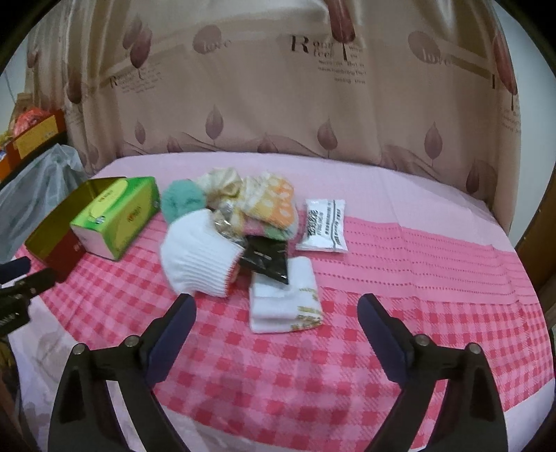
Is the surface at (311, 417) in front of the surface at (354, 88), as seen from the camera?
yes

Say the depth of the surface at (118, 93). Measure in inches.
~16.4 in

For my depth test, please say which of the surface at (299, 318) and the surface at (439, 241) is the farther object.
the surface at (439, 241)

how far away is the surface at (128, 134) from the camera in this shot
Measure in inches.
~20.5 in

Report the point-to-point distance between the surface at (299, 318) and the surface at (311, 417). Measure in inches.
~3.4 in

Taking 3 in as the threshold, is the surface at (346, 407) beyond it from the camera?
yes

distance from the surface at (439, 241) to the surface at (118, 93) (inches)?
~34.8 in

Estimate how far the surface at (354, 88) lies from the surface at (346, 407) in the physical scene. Measure in inches.
~17.4 in

